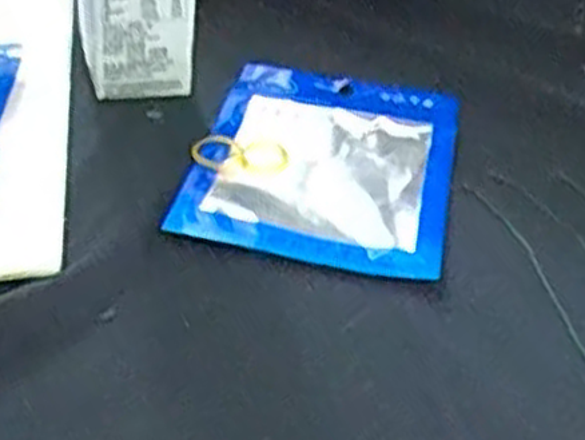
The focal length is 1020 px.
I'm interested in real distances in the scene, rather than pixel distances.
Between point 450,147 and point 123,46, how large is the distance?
140mm

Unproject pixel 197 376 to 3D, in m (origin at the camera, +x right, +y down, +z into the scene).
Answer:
(-0.031, 0.050, 0.330)

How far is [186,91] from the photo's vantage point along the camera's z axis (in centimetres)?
43.6

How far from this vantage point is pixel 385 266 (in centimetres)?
35.0

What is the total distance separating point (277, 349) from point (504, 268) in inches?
3.26

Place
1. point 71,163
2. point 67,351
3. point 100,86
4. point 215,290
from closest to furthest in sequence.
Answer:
1. point 67,351
2. point 215,290
3. point 71,163
4. point 100,86

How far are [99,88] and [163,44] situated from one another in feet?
0.11

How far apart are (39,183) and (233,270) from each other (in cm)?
7.8

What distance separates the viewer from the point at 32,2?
544 mm

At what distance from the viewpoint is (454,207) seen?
0.38 metres

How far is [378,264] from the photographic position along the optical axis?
0.35 m

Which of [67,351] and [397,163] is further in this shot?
[397,163]

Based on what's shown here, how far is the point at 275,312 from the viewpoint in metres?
0.34

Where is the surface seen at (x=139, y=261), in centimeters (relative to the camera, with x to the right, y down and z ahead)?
(-5.2, 1.4, 34.4)

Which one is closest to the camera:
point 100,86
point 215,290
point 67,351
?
point 67,351

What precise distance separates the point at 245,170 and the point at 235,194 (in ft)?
0.05

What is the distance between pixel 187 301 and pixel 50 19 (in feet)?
0.90

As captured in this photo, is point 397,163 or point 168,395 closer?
point 168,395

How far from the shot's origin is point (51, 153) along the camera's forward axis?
0.38 m

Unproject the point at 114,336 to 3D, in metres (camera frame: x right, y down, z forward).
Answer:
(-0.056, 0.036, 0.320)

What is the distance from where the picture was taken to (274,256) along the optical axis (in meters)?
0.35

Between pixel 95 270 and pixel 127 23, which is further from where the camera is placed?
pixel 127 23

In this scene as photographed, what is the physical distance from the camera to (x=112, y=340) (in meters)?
0.32
